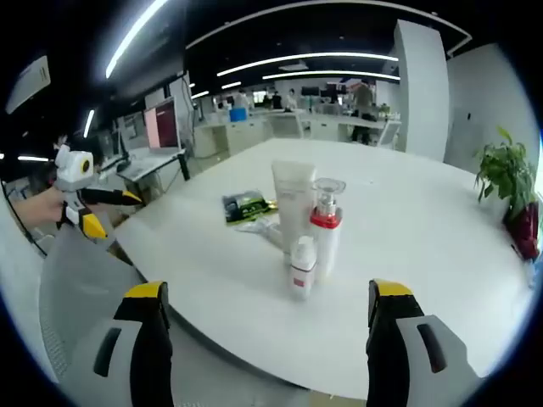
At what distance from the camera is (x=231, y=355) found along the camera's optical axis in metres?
0.182

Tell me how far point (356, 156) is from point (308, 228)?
73.7cm

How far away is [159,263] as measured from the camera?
334mm

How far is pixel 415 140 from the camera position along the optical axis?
1.855m

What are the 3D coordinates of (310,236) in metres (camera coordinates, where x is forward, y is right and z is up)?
(0.235, 0.057, -0.042)

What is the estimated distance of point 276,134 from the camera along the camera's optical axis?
2.214m

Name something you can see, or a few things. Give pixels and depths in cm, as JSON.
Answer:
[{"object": "tall white tube", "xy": [294, 202], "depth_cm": 23.9}, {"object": "small white bottle", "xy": [302, 268], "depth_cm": 20.4}, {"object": "white tabletop", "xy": [408, 253], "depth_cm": 27.7}, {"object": "pump bottle", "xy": [327, 229], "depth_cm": 21.1}]

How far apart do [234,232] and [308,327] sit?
26.6 centimetres

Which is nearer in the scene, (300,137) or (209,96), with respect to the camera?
(300,137)

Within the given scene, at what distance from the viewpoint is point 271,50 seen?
3.113 meters

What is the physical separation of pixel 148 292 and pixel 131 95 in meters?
0.952

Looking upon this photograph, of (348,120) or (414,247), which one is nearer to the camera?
(414,247)

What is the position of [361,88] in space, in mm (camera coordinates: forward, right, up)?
(2963, 2057, 2562)

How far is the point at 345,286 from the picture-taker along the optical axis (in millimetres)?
256

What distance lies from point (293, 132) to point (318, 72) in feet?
10.728

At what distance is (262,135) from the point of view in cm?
261.5

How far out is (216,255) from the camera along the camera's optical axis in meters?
0.350

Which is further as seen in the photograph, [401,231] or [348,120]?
[348,120]
